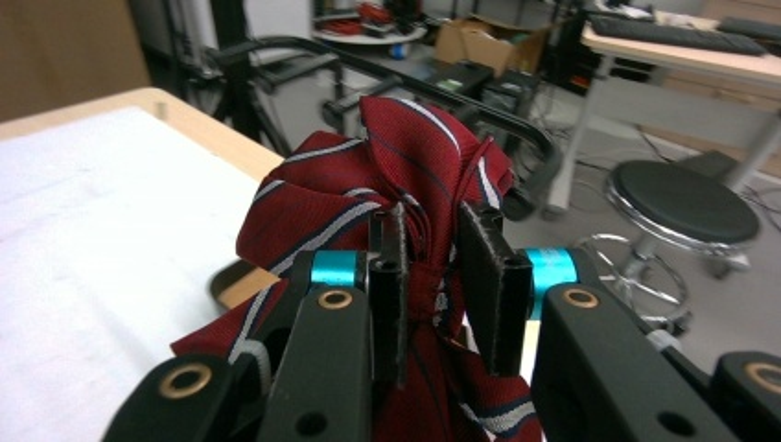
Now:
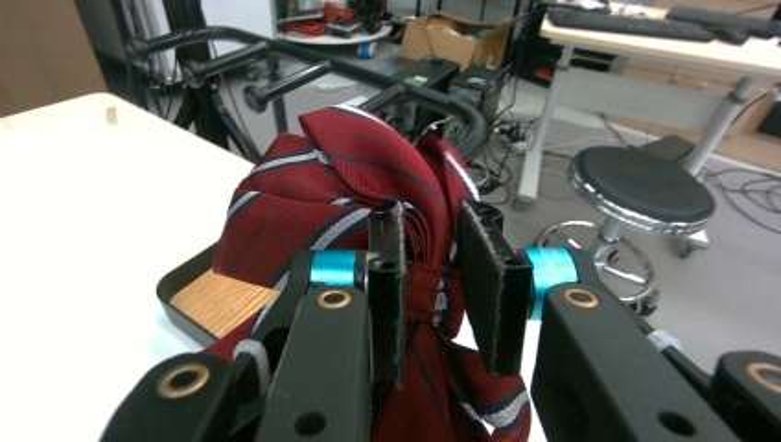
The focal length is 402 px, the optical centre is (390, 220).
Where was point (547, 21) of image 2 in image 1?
[590, 29]
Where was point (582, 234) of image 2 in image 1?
[614, 249]
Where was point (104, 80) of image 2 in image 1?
[149, 74]
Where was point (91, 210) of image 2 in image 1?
[143, 203]
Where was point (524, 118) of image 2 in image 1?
[558, 127]
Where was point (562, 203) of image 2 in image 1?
[594, 215]
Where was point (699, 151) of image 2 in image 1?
[742, 169]
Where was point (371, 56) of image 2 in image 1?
[404, 57]
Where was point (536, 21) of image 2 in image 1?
[577, 28]
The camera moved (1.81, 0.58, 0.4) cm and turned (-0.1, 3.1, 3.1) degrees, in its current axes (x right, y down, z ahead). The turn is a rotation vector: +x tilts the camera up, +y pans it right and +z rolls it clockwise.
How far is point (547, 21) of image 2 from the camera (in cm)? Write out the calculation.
Same point in image 1: (590, 29)
Lens distortion: small
Corrected for the turn = (590, 29) rotated by (0.1, -3.1, -3.1) degrees = (553, 23)
Shift in x = 553 - 547 = 6 px, too small to triangulate
Estimated depth ~ 117.4 cm
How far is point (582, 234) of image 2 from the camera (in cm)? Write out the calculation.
Same point in image 1: (614, 249)
Lens distortion: small
Corrected for the turn = (614, 249) rotated by (0.1, -3.1, -3.1) degrees = (587, 236)
Shift in x = 587 - 582 = 5 px, too small to triangulate
Estimated depth ~ 139.1 cm
